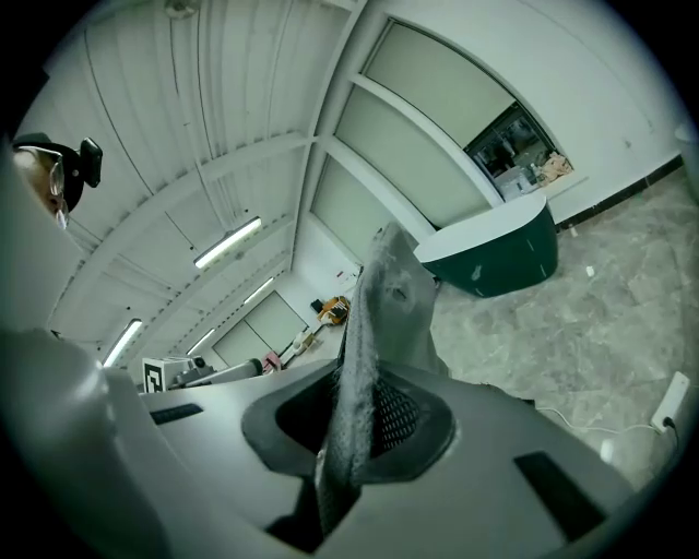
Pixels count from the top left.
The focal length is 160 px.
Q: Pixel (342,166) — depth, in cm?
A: 221.9 centimeters
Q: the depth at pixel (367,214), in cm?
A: 257.4 centimeters
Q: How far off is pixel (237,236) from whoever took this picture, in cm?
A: 206.4 centimeters
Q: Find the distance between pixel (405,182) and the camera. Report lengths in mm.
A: 1842 millimeters
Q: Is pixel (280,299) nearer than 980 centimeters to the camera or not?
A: yep
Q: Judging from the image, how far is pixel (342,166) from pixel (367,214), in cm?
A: 84.8 centimeters
